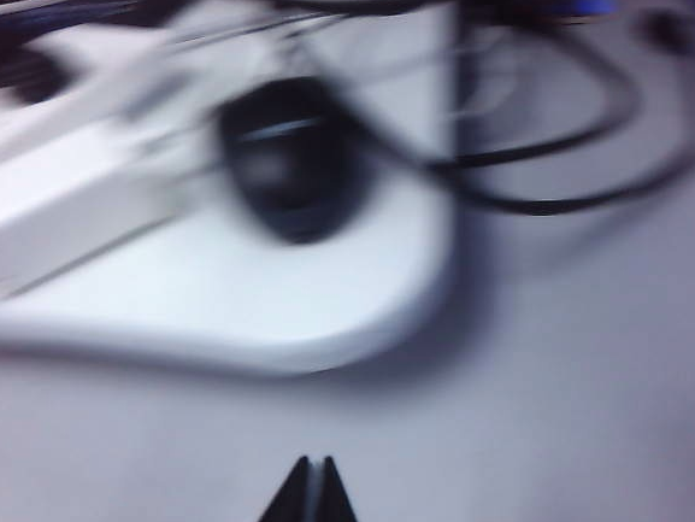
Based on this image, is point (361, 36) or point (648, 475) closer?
point (648, 475)

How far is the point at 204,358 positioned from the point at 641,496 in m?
0.154

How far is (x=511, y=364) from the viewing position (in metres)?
0.224

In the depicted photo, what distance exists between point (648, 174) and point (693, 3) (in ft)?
0.796

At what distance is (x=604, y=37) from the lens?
0.414 meters

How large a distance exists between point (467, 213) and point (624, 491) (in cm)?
15.3

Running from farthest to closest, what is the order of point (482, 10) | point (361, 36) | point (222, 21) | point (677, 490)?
point (482, 10) > point (222, 21) > point (361, 36) > point (677, 490)

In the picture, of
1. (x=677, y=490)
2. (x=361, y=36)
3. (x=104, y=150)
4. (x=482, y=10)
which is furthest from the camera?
(x=482, y=10)

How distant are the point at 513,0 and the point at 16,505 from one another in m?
0.454

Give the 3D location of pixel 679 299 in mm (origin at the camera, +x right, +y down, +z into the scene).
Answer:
(144, 17, 234)

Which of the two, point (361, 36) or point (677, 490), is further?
point (361, 36)

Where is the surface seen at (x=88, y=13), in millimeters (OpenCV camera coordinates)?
(-192, -184, 413)

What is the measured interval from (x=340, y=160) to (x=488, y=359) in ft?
0.336

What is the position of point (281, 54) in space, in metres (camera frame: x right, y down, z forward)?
(-0.040, -0.125, 0.332)

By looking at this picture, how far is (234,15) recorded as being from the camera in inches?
15.37

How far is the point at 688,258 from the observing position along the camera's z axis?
0.819ft

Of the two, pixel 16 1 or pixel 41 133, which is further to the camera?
pixel 16 1

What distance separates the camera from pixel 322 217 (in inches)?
7.94

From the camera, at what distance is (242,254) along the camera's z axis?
209 millimetres

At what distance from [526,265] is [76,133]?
0.206 metres

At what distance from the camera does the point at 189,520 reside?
19.9 centimetres

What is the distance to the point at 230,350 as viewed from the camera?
0.186 metres

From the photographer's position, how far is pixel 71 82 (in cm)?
27.2
